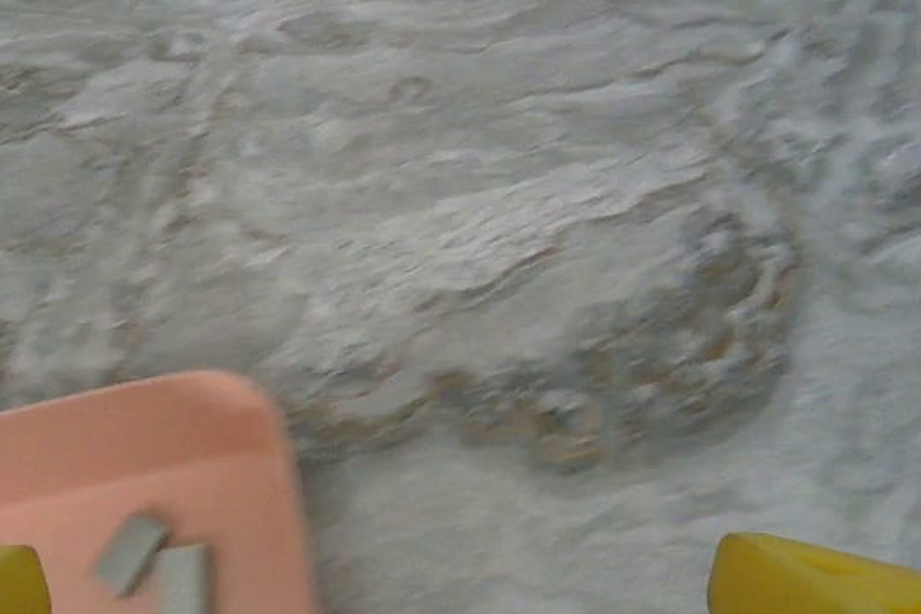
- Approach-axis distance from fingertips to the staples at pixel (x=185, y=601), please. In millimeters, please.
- ~56 mm
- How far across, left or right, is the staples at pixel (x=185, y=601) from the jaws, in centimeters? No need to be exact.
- 5 cm to the left
